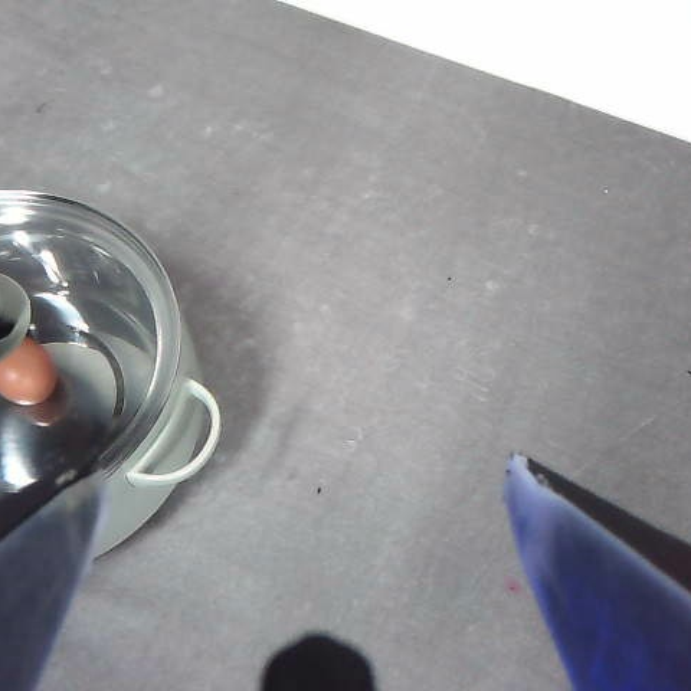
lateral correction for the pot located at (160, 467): left
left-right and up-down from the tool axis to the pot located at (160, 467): left by 9.1 cm / down by 14.5 cm
